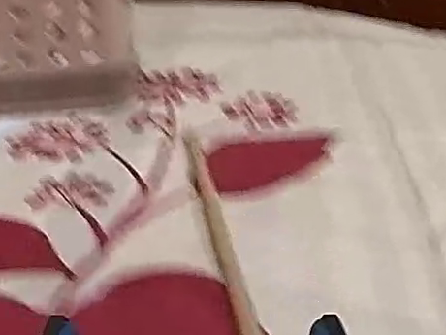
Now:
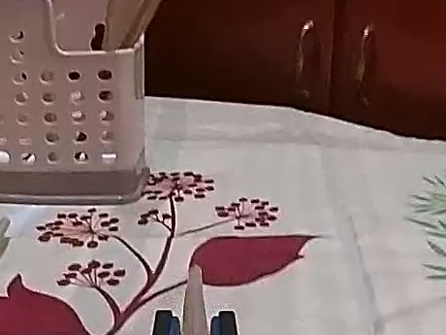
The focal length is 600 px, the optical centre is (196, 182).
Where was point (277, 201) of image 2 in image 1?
[294, 95]
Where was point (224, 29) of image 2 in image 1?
out of view
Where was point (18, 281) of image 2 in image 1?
out of view
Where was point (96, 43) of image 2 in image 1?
out of view
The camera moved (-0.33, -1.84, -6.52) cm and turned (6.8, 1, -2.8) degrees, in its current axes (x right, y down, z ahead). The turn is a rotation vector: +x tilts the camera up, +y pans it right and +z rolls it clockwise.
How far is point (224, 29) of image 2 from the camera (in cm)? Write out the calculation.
In image 1: out of view, so can't triangulate
Estimated depth ≈ 83.7 cm
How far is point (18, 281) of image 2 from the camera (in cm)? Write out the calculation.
In image 1: out of view, so can't triangulate
Estimated depth ≈ 32.0 cm
